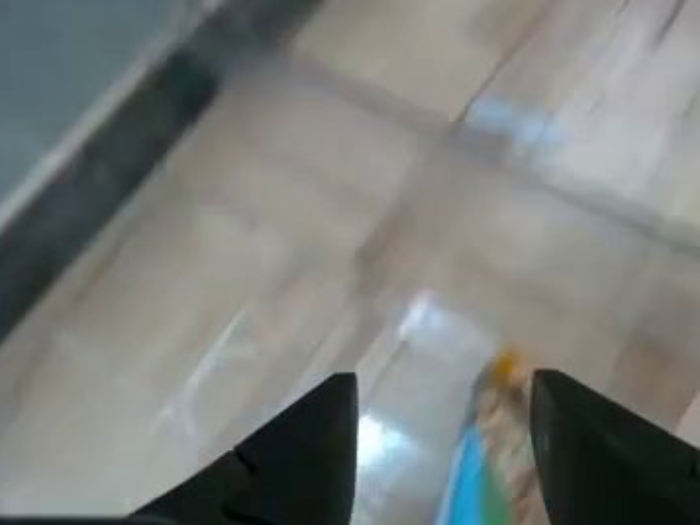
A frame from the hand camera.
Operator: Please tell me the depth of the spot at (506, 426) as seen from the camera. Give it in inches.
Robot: 7.8 in
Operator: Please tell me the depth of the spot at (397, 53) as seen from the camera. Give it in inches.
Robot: 11.4 in
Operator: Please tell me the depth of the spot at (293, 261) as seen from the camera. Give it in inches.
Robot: 10.0 in
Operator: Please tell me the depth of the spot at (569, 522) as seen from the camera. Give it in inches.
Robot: 3.3 in
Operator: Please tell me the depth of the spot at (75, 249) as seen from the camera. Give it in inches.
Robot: 10.3 in
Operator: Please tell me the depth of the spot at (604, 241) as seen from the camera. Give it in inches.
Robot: 9.6 in
